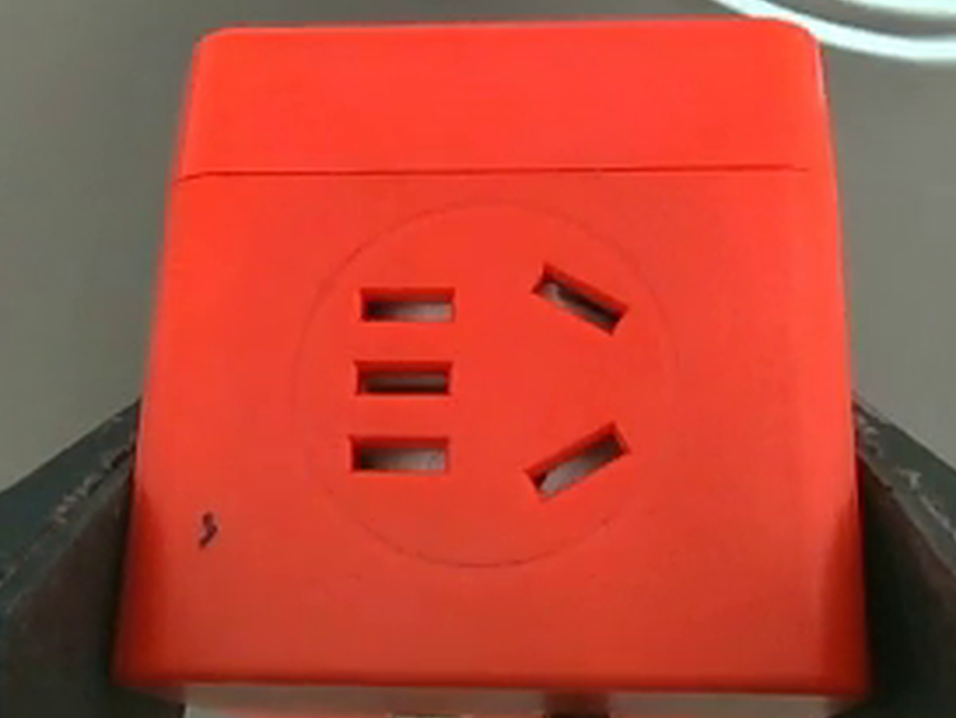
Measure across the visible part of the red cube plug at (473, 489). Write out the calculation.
True size ≈ 5.7 cm
Edges: (135, 495), (860, 484)
Size in the image = sqrt((860 - 135)^2 + (495 - 484)^2) = 725 px
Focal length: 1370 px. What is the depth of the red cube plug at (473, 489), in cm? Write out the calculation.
Depth = focal length * true size / size in the image = 1370 * 5.7 / 725 = 10.8 cm
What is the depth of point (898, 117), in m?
0.20
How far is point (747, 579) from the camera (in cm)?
10.2
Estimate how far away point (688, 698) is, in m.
0.10
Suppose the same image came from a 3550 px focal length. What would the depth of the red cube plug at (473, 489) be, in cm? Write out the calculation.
Depth = focal length * true size / size in the image = 3550 * 5.7 / 725 = 27.9 cm
